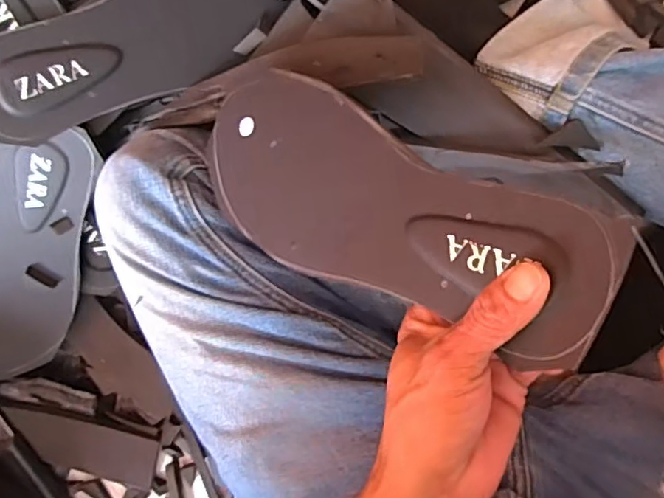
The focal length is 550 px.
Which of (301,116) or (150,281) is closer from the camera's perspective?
(301,116)

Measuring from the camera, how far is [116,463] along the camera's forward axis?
54.0cm

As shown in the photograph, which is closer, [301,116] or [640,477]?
[301,116]

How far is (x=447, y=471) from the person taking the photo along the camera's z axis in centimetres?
25.0

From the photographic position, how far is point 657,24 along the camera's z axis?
1.389ft

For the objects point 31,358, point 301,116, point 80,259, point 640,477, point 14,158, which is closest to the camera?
point 301,116

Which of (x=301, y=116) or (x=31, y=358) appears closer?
(x=301, y=116)

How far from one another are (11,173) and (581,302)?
15.45 inches

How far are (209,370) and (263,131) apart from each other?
169mm

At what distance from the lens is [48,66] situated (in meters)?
0.360

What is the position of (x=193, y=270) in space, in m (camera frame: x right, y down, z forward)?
(-0.091, 0.014, 0.364)

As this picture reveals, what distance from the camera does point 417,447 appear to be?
0.248 meters

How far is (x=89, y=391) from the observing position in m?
0.525

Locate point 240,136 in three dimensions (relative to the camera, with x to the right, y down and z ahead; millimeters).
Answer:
(-58, -72, 345)

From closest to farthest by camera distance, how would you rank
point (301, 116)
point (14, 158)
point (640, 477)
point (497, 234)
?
point (497, 234), point (301, 116), point (640, 477), point (14, 158)

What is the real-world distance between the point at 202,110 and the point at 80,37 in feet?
0.304

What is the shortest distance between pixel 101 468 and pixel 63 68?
14.97 inches

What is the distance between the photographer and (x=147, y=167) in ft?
1.177

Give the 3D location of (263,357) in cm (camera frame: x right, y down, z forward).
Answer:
(-4.7, 7.3, 37.9)

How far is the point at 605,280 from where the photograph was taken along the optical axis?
0.759 ft

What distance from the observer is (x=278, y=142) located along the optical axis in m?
0.332

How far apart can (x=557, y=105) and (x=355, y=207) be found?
177 millimetres

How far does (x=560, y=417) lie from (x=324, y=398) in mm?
160
